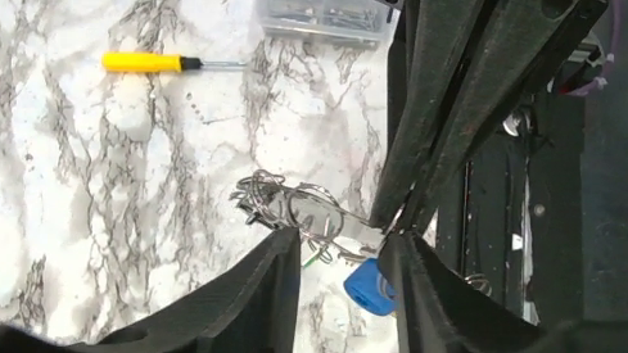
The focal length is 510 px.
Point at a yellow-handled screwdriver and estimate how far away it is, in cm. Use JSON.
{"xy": [116, 62], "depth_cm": 51.9}
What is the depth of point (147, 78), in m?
0.53
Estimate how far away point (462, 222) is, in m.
0.52
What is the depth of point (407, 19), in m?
0.17
